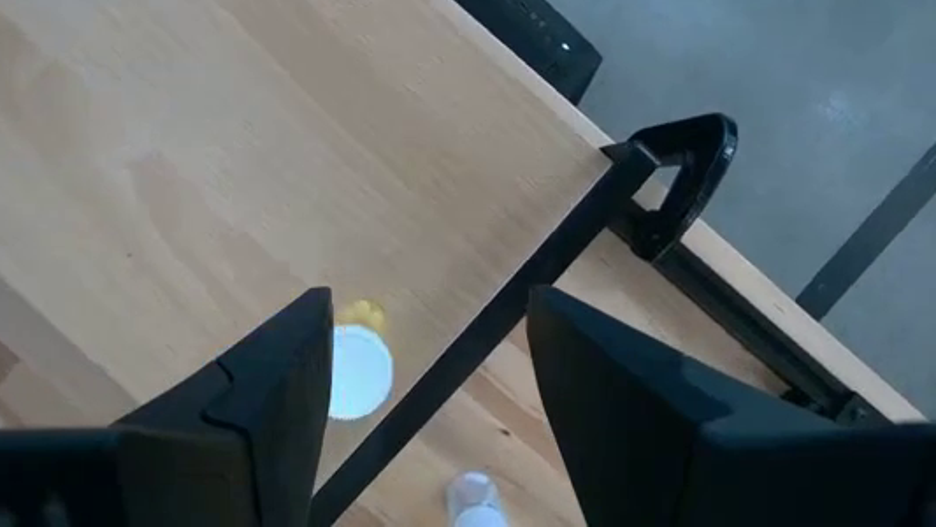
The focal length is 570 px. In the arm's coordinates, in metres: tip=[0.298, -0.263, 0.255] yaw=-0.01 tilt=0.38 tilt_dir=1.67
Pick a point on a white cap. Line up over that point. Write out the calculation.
White cap: at (360, 353)
Spot straight below the gripper: (424, 264)
Offset right in the image ≈ -0.020 m
Offset up in the image ≈ -0.021 m
Image right, in the arm's axes = (cos(yaw), sin(yaw)) = (cos(-0.01), sin(-0.01)) = (1.000, -0.010)
Image up, in the arm's axes = (-sin(yaw), cos(yaw)) = (0.010, 1.000)
Move = offset right × image right + offset up × image up = -0.020 × (1.000, -0.010) + (-0.021) × (0.010, 1.000) = (-0.020, -0.021) m
Target = tip + move = (0.298, -0.263) + (-0.020, -0.021) = (0.278, -0.284) m
Length of the move = √((-0.020)² + (-0.021)²) = 0.029 m
Lined up before the move (within 0.02 m)? 0.029 ≥ 0.02, so no
